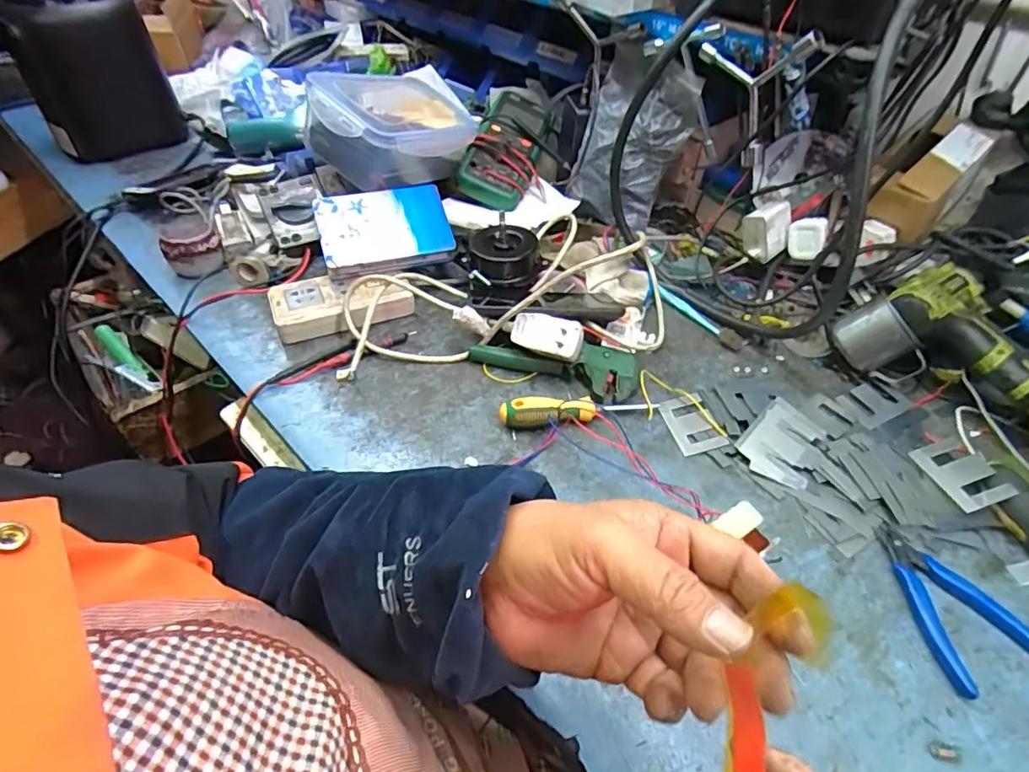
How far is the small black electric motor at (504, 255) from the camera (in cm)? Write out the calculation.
Opposite edges: (469, 255), (540, 255)
Real size across the view ≈ 8.4 cm
Size in pixels = 540 - 469 = 71 px
Focal length ≈ 550 px
Depth = focal length × real size / size in pixels = 550 × 8.4 / 71 = 65.1 cm
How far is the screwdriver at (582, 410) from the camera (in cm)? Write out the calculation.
Opposite edges: (498, 410), (646, 410)
Real size across the view ≈ 14.1 cm
Size in pixels = 646 - 498 = 148 px
Depth = focal length × real size / size in pixels = 550 × 14.1 / 148 = 52.4 cm
